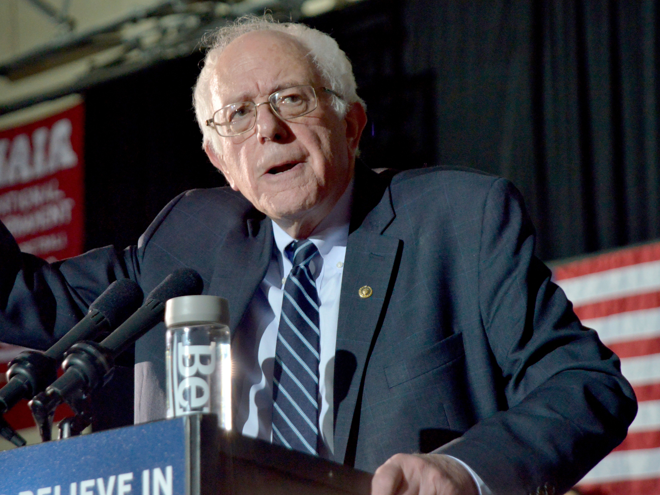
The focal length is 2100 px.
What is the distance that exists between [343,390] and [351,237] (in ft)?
1.25

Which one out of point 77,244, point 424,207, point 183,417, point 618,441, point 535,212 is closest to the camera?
point 183,417

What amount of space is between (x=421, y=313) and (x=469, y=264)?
0.41 ft

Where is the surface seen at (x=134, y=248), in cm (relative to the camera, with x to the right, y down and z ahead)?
(-37, 0, 394)

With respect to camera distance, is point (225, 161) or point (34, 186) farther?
point (34, 186)

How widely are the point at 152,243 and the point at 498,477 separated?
1.61 m

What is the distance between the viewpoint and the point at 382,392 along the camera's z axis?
2920 millimetres

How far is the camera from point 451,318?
122 inches

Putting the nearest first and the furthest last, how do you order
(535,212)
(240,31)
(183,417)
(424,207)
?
(183,417) < (424,207) < (240,31) < (535,212)

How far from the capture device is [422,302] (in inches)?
120

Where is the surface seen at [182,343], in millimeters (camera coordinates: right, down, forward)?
(-145, 95, 2071)

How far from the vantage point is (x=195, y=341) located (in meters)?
2.07

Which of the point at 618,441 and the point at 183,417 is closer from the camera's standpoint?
the point at 183,417

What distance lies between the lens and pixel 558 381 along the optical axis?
8.59 ft

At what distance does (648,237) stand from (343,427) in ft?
19.7

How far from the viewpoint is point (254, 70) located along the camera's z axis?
362 cm

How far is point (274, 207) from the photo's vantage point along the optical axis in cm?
344

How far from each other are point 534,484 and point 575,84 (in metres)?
6.90

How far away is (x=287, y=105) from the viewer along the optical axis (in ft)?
11.8

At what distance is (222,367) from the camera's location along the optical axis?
2072mm

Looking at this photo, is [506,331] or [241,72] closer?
[506,331]

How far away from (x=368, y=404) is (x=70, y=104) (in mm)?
11280

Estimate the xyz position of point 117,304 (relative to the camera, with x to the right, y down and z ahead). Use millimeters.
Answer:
(-253, 68, 2512)
